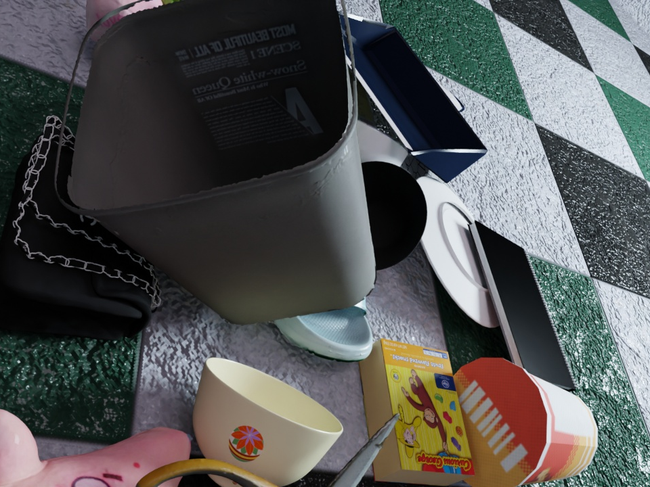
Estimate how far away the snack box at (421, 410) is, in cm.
60.9
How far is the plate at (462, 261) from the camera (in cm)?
77.6
